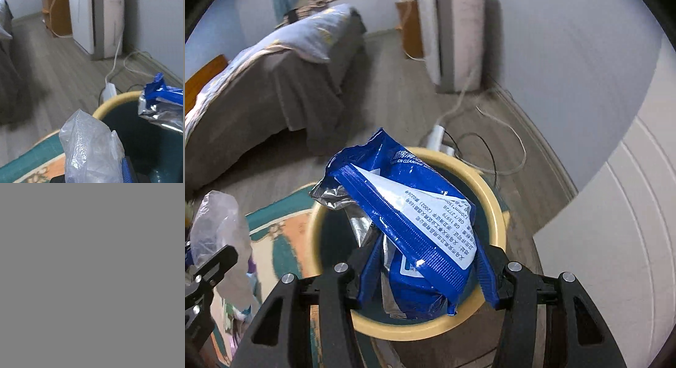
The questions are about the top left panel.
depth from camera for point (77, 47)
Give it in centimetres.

About 122.6 cm.

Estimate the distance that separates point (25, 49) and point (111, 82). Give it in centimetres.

About 91.1 cm.

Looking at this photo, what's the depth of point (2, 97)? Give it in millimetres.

About 628 mm.

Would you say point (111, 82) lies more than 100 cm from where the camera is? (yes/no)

No.

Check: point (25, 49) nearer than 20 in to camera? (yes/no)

No.

